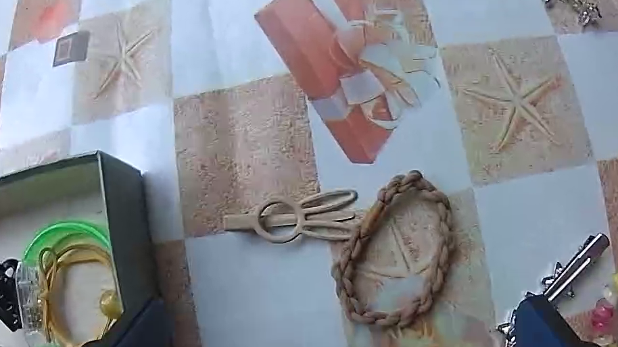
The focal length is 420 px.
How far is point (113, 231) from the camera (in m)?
0.142
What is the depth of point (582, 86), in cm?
17.9
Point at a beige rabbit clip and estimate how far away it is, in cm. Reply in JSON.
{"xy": [324, 215], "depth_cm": 17.4}
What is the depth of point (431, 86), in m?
0.183
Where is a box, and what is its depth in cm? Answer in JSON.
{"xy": [19, 199], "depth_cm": 16.9}
